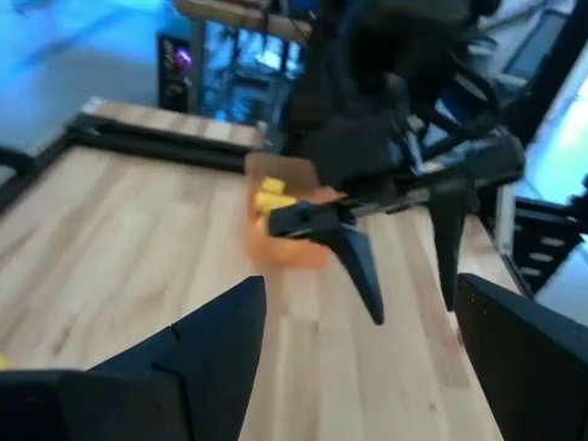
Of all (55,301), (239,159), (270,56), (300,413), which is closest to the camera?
(300,413)

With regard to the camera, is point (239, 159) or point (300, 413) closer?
point (300, 413)

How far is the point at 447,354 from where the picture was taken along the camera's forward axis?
467 mm

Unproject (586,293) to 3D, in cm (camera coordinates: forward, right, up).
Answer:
(196.0, 153.8, -38.4)

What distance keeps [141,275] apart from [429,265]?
405mm

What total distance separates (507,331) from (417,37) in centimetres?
19.5

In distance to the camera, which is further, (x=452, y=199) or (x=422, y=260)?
(x=422, y=260)

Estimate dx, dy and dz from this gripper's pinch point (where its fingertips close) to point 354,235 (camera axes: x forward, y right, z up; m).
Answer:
(0.176, 0.026, 0.009)

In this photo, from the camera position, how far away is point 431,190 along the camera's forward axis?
0.811 ft

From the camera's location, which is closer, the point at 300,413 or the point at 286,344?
the point at 300,413

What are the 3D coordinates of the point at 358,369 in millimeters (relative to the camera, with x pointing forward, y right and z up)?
(431, 71, -164)

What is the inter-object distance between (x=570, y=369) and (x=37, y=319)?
47.2 centimetres

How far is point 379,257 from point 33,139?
2.23m

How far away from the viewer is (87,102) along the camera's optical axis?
101.67 inches

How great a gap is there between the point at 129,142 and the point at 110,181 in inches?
3.84

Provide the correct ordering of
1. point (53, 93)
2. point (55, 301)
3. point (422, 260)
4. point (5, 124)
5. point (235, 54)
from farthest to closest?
point (235, 54) → point (53, 93) → point (5, 124) → point (422, 260) → point (55, 301)

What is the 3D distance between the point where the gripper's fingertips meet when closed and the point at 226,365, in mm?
45

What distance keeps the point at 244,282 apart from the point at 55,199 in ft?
1.83

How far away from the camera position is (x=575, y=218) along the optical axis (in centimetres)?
73.9

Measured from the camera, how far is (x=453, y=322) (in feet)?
1.68

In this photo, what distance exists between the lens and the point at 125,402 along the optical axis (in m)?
0.05

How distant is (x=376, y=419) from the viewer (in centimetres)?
38.8

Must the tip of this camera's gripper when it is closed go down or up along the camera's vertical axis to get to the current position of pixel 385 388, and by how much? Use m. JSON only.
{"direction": "down", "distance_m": 0.161}

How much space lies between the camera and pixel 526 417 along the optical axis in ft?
0.23

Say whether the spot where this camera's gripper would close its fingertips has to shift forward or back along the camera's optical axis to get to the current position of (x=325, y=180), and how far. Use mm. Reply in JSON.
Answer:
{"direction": "forward", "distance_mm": 122}

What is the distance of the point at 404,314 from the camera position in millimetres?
508

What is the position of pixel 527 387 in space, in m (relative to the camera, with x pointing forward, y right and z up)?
(0.071, 0.044, -0.032)
